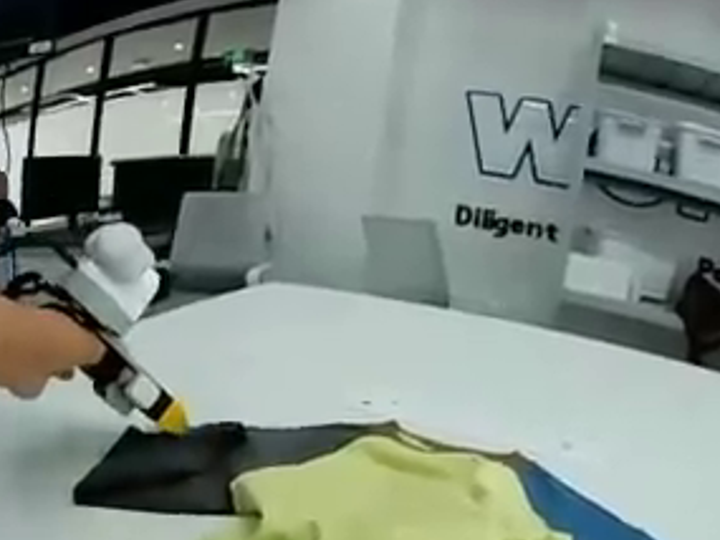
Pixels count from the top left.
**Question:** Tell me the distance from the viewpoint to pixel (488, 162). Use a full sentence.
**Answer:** From where the picture was taken, pixel (488, 162) is about 106.1 in away.

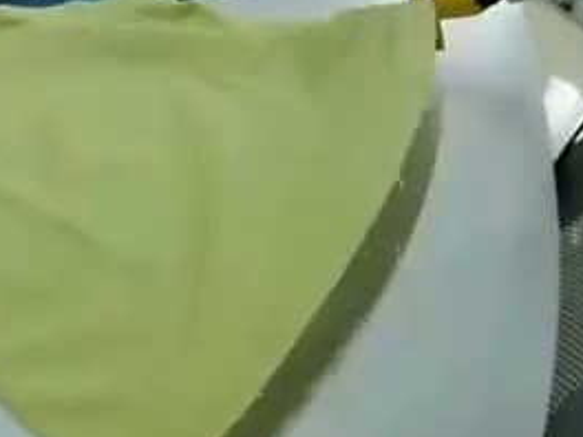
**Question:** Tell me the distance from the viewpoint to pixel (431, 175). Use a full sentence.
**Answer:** From where the picture was taken, pixel (431, 175) is about 9.7 in away.

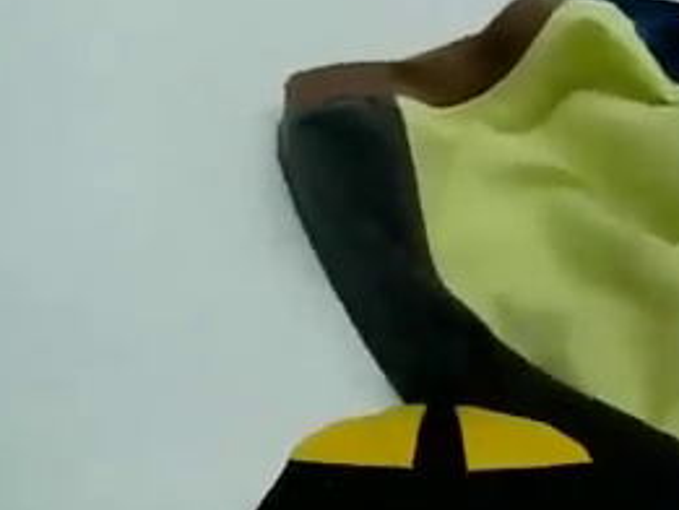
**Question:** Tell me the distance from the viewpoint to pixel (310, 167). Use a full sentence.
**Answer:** From where the picture was taken, pixel (310, 167) is about 6.4 in away.

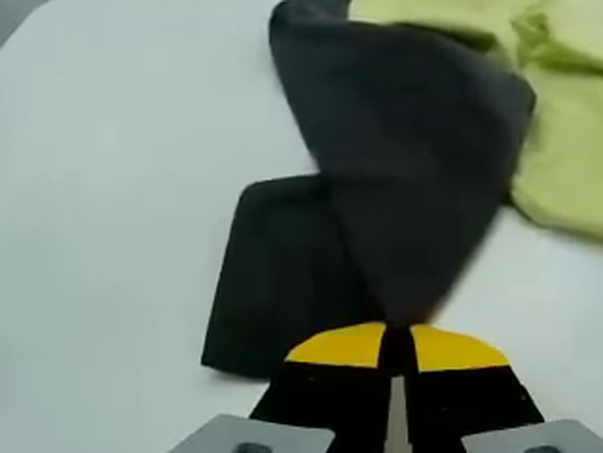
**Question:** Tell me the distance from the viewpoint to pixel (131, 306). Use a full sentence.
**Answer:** From where the picture was taken, pixel (131, 306) is about 6.2 in away.

